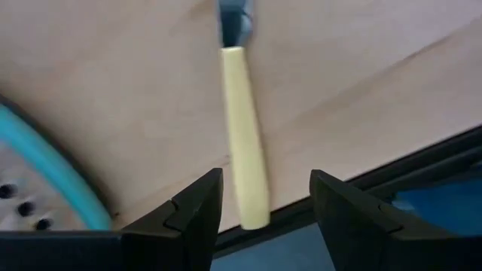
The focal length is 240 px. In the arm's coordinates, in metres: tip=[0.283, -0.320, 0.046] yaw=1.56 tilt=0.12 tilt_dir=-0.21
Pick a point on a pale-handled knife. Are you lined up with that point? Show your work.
Pale-handled knife: pixel (245, 135)
Going straight down, the gripper lands at: (262, 151)
Offset right in the picture ~ -0.010 m
Offset up in the picture ~ 0.010 m
Picture right, in the arm's axes = (cos(yaw), sin(yaw)) = (cos(1.56), sin(1.56)) = (0.011, 1.000)
Picture up, in the arm's axes = (-sin(yaw), cos(yaw)) = (-1.000, 0.011)
Move = offset right * picture right + offset up * picture up = -0.010 * (0.011, 1.000) + 0.010 * (-1.000, 0.011) = (-0.010, -0.010) m
Target = tip + move = (0.283, -0.320) + (-0.010, -0.010) = (0.273, -0.330) m
Distance to move = sqrt((-0.010)**2 + (-0.010)**2) = 0.014 m
Lined up (within 0.02 m)? 0.014 < 0.02, so yes
